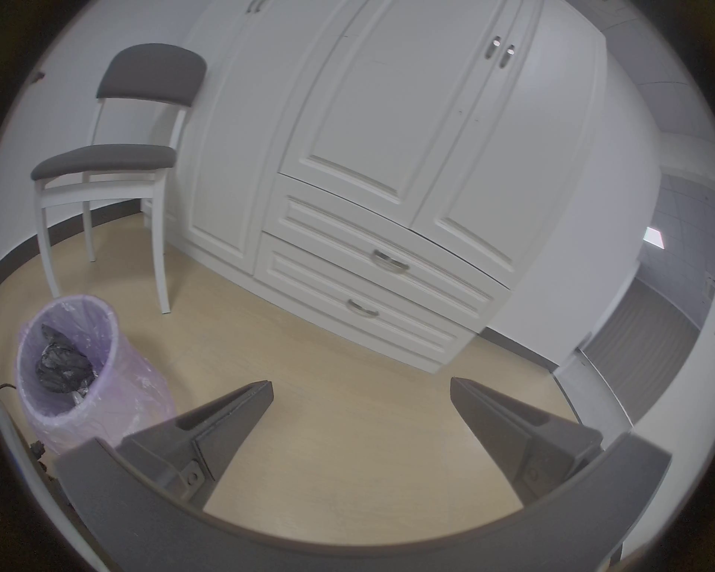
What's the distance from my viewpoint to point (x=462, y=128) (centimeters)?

35.9 centimeters

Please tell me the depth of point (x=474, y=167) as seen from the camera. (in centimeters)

39.7 centimeters

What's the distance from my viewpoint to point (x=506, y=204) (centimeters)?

41.8 centimeters

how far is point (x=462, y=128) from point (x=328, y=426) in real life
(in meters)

0.818 meters

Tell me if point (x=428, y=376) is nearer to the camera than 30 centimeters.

no

